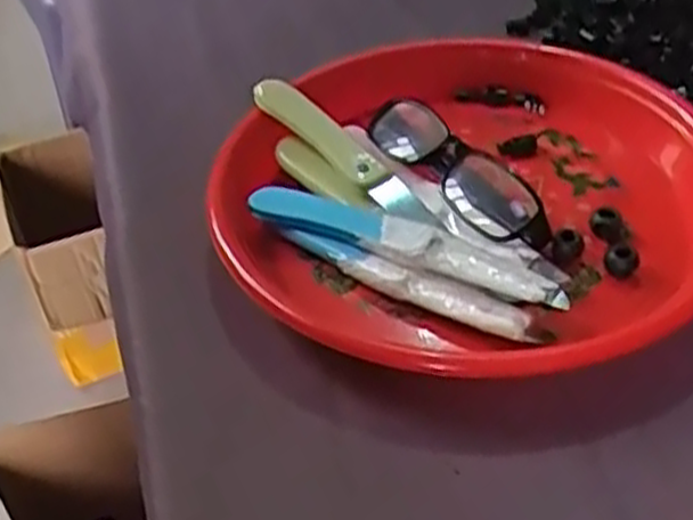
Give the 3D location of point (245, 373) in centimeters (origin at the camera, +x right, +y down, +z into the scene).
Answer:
(-4.4, 5.0, 39.3)

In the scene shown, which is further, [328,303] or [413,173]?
[413,173]

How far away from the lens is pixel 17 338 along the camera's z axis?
1838 millimetres

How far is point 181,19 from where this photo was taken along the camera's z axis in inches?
31.39

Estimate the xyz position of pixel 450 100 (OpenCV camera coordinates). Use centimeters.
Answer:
(6.1, -9.3, 52.9)

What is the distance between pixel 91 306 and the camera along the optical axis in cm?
103.4

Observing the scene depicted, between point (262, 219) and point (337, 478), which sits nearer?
point (337, 478)

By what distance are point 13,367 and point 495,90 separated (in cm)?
165.2

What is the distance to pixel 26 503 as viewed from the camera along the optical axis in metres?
0.724

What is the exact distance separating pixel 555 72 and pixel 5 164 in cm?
82.1

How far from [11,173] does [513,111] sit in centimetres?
80.0

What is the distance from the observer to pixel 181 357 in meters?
0.413

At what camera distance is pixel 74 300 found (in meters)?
1.022

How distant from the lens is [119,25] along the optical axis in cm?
80.6

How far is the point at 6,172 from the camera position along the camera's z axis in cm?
111.4

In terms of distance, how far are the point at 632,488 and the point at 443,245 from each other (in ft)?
0.429

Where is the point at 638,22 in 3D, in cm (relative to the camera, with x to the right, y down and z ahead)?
(18.4, -15.0, 57.0)

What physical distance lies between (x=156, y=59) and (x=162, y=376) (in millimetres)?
516

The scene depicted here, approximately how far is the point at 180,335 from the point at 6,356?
5.304ft

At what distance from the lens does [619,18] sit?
1.886ft

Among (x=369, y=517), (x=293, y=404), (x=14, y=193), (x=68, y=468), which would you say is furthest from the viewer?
(x=14, y=193)

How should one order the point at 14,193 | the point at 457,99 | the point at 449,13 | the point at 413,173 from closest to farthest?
the point at 413,173, the point at 457,99, the point at 449,13, the point at 14,193

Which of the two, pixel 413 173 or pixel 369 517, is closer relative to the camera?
pixel 369 517
